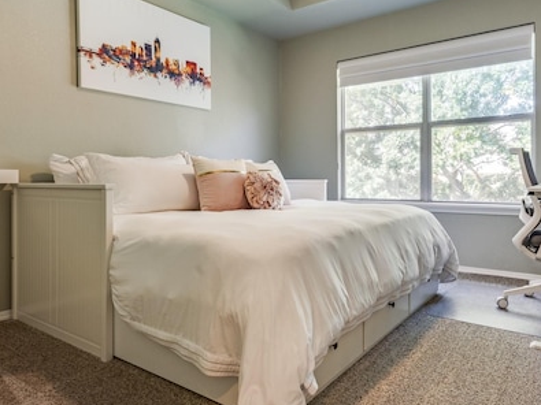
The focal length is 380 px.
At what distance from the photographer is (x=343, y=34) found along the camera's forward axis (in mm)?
3917

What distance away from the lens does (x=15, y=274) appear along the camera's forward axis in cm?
244

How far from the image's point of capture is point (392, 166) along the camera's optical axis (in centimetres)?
375

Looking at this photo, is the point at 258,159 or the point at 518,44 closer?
the point at 518,44

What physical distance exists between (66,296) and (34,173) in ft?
3.08

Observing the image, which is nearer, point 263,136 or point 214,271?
point 214,271

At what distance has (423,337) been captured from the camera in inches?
79.7

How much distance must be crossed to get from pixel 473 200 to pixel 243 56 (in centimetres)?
267

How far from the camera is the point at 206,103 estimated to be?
11.5 ft

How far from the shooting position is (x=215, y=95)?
3.64 meters

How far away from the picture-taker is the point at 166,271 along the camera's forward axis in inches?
59.3

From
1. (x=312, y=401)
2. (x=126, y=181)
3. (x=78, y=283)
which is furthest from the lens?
(x=126, y=181)

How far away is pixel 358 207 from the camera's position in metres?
2.38

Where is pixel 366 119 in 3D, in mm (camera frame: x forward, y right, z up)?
(3928, 1030, 890)

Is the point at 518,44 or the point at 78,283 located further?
the point at 518,44

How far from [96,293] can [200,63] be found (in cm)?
232

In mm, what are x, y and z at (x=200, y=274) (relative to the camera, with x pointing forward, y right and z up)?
(1371, -239, -247)

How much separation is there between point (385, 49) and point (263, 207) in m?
2.28

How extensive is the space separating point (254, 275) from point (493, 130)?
2901 millimetres

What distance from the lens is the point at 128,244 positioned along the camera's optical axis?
1711 millimetres

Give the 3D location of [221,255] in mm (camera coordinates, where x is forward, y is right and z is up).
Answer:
(1342, -165, -177)

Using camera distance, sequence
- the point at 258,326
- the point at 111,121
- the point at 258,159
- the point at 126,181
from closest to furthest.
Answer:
the point at 258,326 < the point at 126,181 < the point at 111,121 < the point at 258,159

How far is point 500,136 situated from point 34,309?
3.61m
